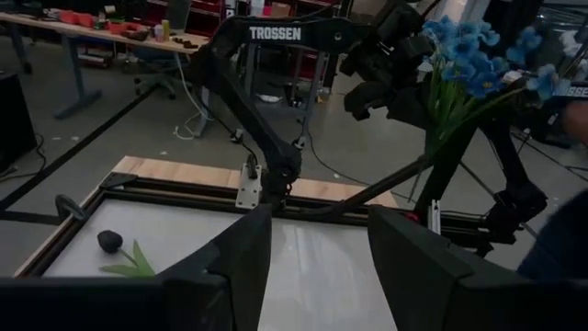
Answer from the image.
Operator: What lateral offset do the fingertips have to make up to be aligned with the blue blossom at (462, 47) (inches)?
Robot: 7.5 in to the right, approximately.
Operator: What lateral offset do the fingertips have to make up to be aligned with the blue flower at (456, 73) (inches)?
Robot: 7.6 in to the right, approximately.
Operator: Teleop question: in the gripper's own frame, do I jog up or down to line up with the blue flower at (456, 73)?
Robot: Go up.
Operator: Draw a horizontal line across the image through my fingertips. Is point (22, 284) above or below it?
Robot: Point (22, 284) appears below the fingertips in the image.
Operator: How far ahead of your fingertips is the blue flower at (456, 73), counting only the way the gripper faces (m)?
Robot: It's 0.300 m.
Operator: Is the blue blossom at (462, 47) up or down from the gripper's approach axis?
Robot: You'd move up.
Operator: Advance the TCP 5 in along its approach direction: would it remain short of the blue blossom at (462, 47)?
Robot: Yes.
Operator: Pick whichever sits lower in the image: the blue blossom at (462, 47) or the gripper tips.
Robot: The gripper tips are lower in the image.
